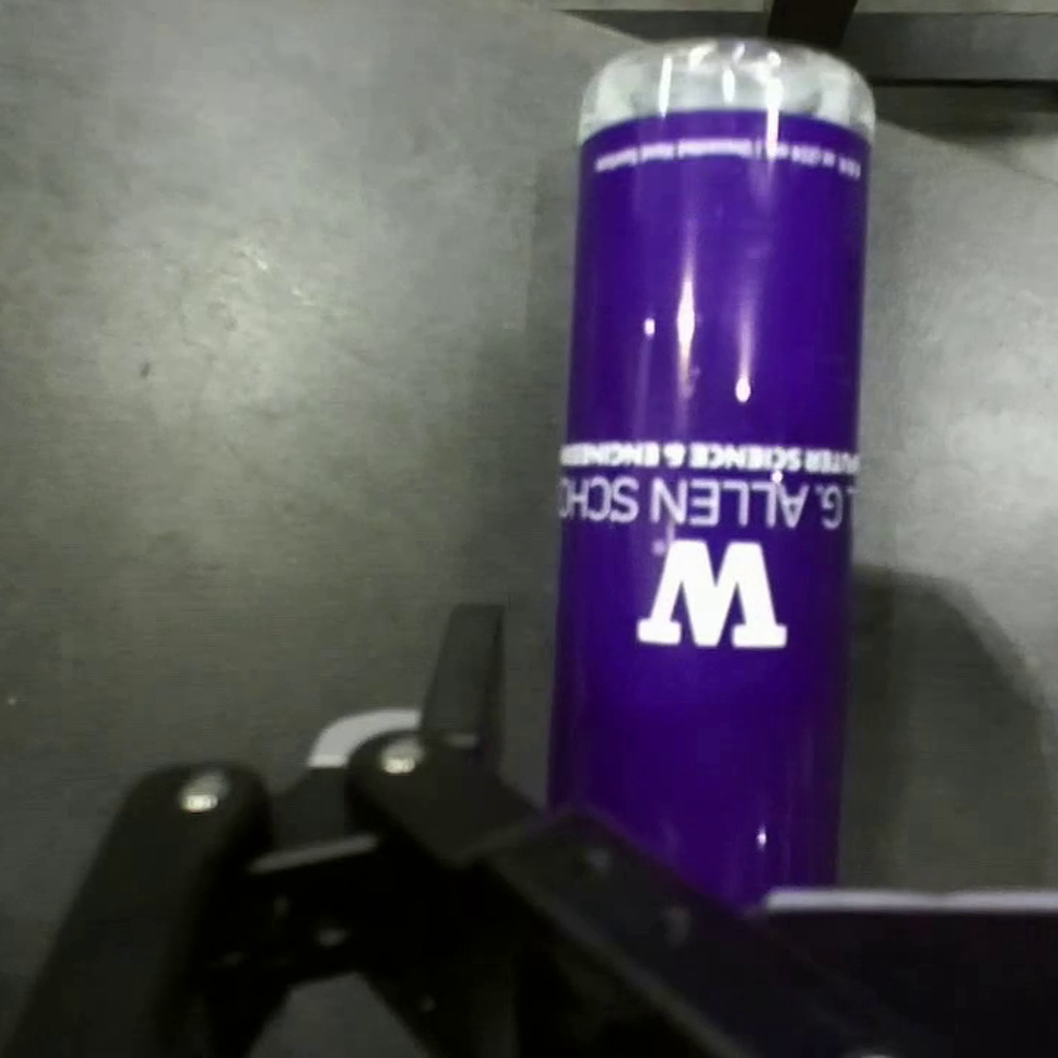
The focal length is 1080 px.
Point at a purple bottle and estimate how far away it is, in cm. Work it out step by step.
Pixel: (716, 328)
Opposite edges: (561, 463), (853, 478)
Apparent size = sqrt((853 - 561)**2 + (478 - 463)**2) = 292 px
Actual size ~ 4.4 cm
Distance from the camera = focal length * actual size / apparent size = 1080 * 4.4 / 292 = 16.3 cm
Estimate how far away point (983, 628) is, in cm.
19.7
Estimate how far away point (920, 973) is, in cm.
8.6
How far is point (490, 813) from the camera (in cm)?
10.2
